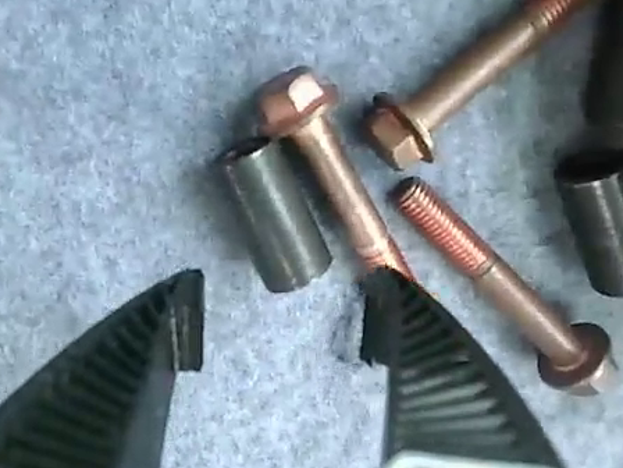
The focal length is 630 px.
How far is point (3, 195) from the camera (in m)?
0.157
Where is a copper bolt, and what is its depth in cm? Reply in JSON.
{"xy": [575, 364], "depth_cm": 17.6}
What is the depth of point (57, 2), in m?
0.150
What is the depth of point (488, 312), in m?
0.183
